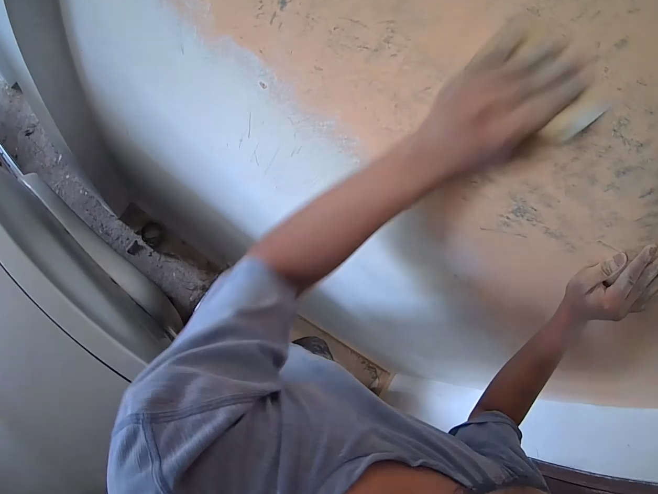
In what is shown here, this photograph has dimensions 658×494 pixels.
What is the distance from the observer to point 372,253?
0.583 meters

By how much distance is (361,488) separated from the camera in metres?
0.155

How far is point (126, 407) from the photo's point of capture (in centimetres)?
14.7

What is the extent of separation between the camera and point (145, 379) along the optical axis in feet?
0.548

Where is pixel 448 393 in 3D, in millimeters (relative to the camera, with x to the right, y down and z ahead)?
(505, 622, 1197)

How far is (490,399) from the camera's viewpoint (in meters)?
0.405

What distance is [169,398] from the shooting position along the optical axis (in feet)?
0.524

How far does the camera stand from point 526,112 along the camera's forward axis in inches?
7.20

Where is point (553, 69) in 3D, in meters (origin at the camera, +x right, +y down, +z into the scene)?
(0.154, -0.130, 0.160)

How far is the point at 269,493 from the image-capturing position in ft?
0.454

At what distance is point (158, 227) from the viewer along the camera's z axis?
5.472 ft
